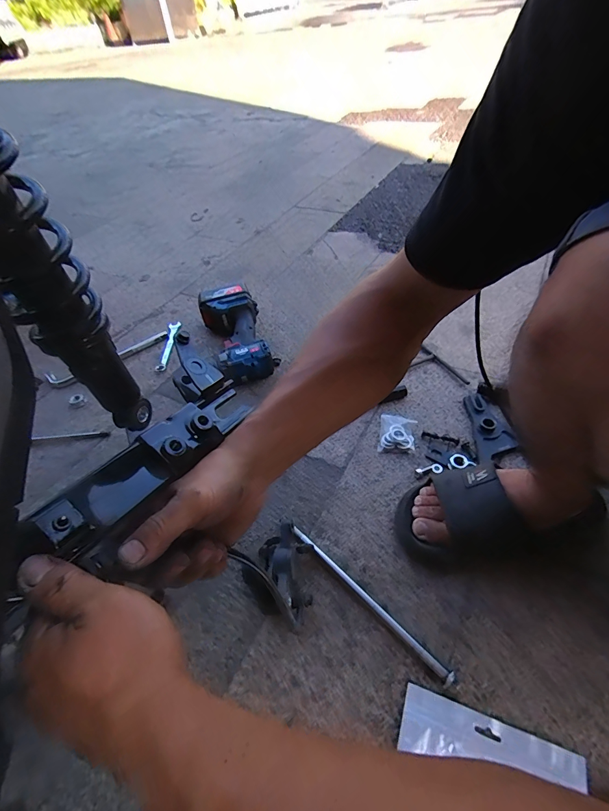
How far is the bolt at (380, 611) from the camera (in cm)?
44.3
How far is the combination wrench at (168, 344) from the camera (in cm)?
81.6
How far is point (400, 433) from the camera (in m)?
0.588
